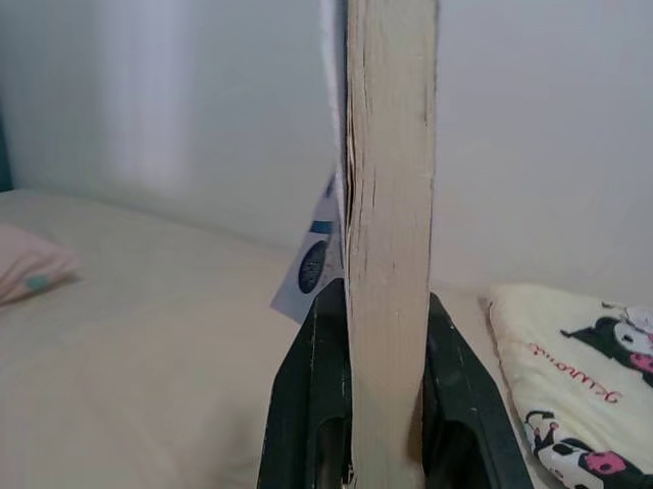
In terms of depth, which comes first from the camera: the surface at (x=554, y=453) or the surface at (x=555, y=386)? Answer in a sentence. Of the surface at (x=555, y=386) and the surface at (x=554, y=453), the one nearer the lens is the surface at (x=554, y=453).
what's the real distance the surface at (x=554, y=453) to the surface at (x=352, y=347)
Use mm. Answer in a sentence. The distance separating the surface at (x=554, y=453) and the surface at (x=352, y=347) is roughly 604 millimetres.
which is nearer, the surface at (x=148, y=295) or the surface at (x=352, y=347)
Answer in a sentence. Weighing the surface at (x=148, y=295) against the surface at (x=352, y=347) for camera distance, the nearer is the surface at (x=352, y=347).
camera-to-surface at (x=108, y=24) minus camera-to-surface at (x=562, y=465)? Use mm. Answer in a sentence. The surface at (x=108, y=24) is farther from the camera than the surface at (x=562, y=465) by 387 millimetres.
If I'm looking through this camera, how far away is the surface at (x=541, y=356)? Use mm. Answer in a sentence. Seen from the camera, the surface at (x=541, y=356) lies at a depth of 698 millimetres.
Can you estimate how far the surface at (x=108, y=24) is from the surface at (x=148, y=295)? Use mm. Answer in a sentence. As the crow flies, the surface at (x=148, y=295) to the surface at (x=108, y=24) is 615 millimetres.
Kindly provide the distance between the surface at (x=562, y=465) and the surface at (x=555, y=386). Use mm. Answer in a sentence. The Euclidean distance from the surface at (x=562, y=465) to the surface at (x=555, y=386) measures 141 millimetres.
